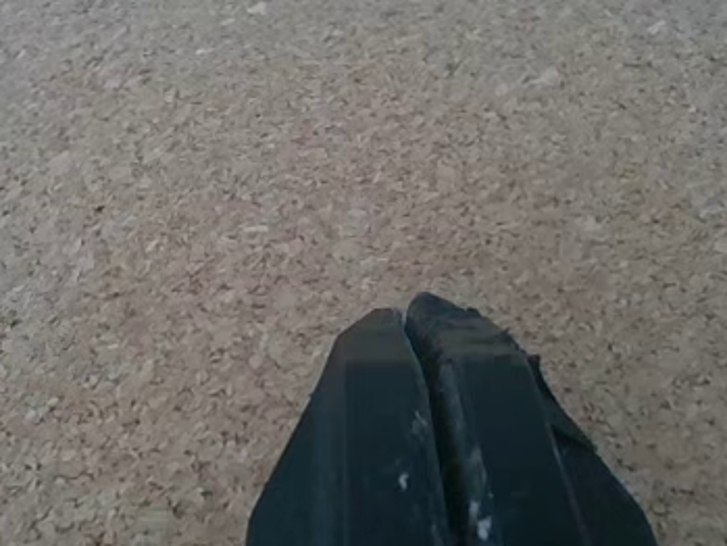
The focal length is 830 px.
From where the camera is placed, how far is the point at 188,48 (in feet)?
0.519

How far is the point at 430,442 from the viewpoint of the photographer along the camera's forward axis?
0.070 m

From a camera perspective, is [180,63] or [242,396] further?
[180,63]

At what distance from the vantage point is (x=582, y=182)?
126mm

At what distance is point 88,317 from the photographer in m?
0.117

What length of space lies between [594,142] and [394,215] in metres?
0.035

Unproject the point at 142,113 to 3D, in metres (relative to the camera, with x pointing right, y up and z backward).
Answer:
(-0.040, 0.029, -0.146)

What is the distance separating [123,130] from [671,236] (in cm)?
9.3

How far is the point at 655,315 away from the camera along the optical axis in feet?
0.360

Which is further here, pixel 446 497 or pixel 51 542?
pixel 51 542

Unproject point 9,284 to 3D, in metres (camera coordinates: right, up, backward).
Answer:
(-0.054, -0.002, -0.122)

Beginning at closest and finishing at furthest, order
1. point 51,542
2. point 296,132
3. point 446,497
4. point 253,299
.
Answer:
point 446,497 → point 51,542 → point 253,299 → point 296,132

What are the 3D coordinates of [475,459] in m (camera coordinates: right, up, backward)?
(0.009, -0.015, -0.067)

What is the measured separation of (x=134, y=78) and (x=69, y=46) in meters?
0.020

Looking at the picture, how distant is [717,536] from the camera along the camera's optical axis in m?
0.091

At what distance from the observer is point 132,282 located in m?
0.121

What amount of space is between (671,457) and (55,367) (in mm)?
81

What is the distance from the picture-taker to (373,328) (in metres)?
0.095

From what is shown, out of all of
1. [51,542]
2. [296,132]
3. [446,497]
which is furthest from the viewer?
[296,132]

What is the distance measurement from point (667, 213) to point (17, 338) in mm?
97

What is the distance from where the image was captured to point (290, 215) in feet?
0.417

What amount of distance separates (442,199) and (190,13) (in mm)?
75
